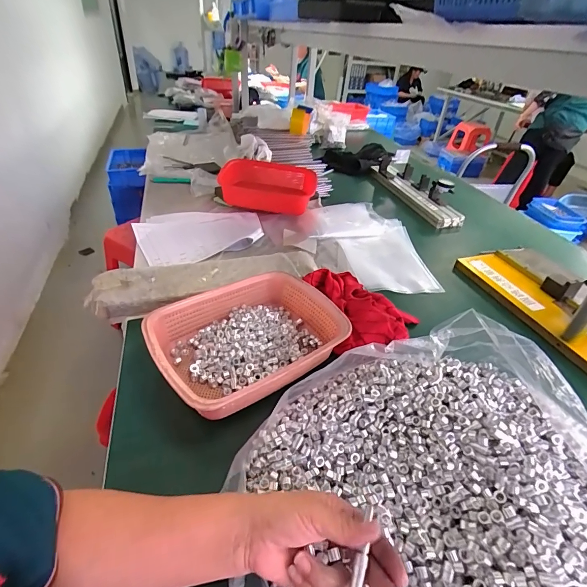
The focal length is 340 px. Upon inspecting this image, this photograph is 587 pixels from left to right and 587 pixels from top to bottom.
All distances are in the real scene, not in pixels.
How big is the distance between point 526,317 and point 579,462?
377 millimetres

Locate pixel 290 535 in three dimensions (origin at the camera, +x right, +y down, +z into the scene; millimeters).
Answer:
(-3, 209, 300)

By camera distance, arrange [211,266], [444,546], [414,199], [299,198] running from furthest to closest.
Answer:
[414,199]
[299,198]
[211,266]
[444,546]

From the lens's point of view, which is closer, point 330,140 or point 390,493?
point 390,493

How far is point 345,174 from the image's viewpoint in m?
1.40

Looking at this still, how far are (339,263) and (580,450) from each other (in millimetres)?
542

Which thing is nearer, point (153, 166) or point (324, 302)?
point (324, 302)

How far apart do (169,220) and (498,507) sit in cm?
88.8

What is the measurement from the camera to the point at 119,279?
646 mm

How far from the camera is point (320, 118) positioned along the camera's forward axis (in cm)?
169.0

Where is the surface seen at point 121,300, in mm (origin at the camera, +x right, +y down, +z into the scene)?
(-309, 12, 610)

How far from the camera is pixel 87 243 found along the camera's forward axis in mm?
2012

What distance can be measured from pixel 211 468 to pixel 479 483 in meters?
0.33

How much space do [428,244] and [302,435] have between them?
2.517 feet

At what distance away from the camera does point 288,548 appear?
1.008ft

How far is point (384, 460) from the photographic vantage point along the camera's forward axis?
42.9cm

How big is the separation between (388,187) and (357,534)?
119.3 centimetres

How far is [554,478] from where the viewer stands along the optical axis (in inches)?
15.51

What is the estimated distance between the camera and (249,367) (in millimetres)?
523

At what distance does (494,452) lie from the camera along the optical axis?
0.41 m

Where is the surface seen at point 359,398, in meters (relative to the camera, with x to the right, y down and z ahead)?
(0.091, 0.144, 0.480)

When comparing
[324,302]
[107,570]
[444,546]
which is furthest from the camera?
[324,302]

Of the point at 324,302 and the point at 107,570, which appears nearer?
the point at 107,570
